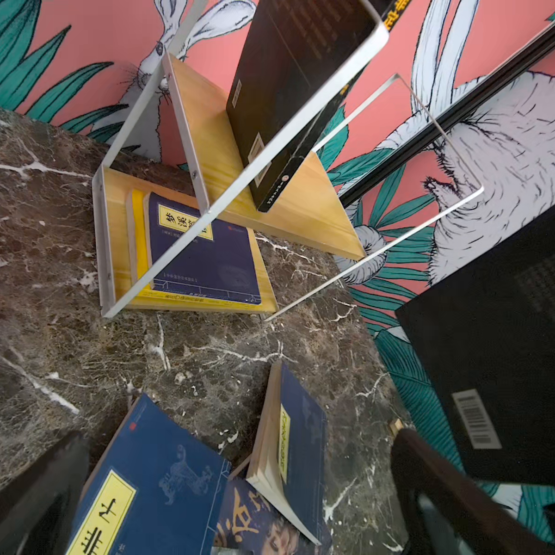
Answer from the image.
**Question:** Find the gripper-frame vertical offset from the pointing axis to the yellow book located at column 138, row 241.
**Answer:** 5.9 cm down

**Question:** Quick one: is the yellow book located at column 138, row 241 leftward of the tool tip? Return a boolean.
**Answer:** true

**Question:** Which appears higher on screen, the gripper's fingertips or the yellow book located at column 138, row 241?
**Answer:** the yellow book located at column 138, row 241

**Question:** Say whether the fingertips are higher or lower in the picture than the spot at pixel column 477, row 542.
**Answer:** higher

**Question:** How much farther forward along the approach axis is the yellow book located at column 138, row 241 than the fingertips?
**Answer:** 30.2 cm

